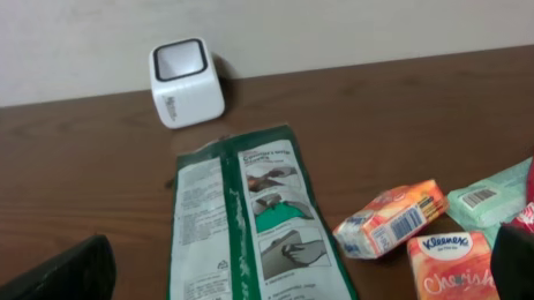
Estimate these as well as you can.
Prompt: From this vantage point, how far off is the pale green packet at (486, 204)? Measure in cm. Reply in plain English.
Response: The camera sees the pale green packet at (486, 204) at a depth of 28.9 cm.

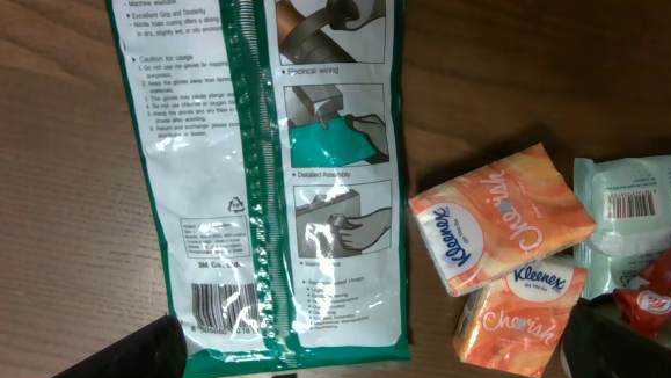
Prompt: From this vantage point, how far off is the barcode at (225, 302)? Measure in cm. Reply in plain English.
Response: The camera sees the barcode at (225, 302) at a depth of 20.7 cm.

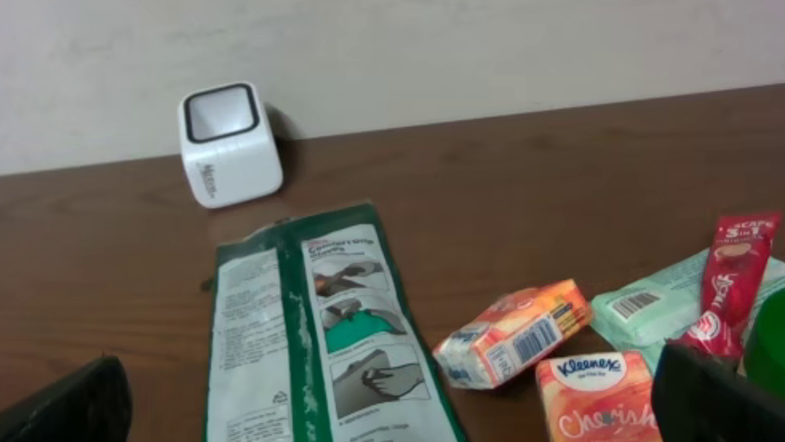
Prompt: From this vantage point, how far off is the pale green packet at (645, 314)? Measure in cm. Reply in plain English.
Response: The camera sees the pale green packet at (645, 314) at a depth of 28.9 cm.

